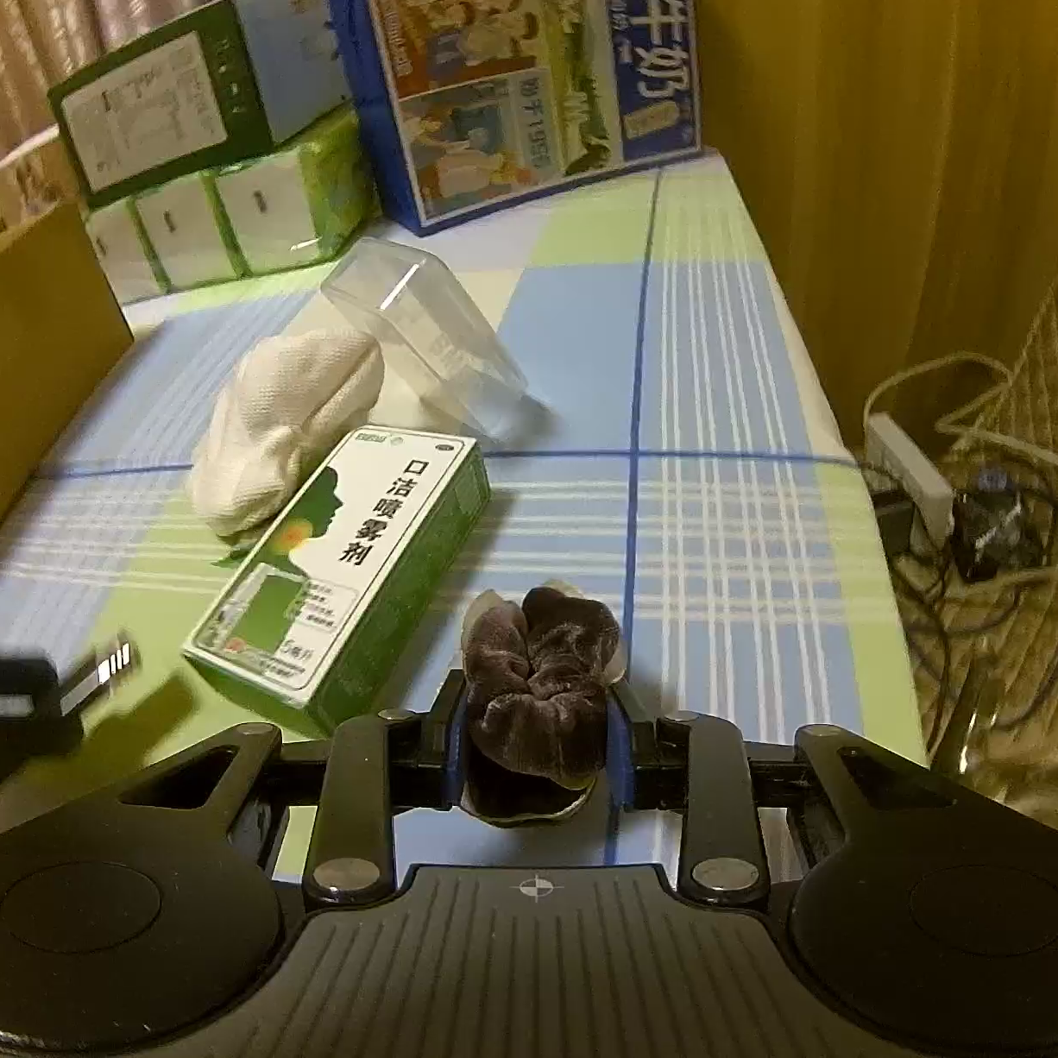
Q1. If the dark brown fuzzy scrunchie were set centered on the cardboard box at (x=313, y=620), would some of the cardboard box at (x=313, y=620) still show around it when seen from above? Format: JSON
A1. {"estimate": "yes"}

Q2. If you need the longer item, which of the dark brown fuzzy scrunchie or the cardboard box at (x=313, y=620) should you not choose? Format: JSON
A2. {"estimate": "the dark brown fuzzy scrunchie"}

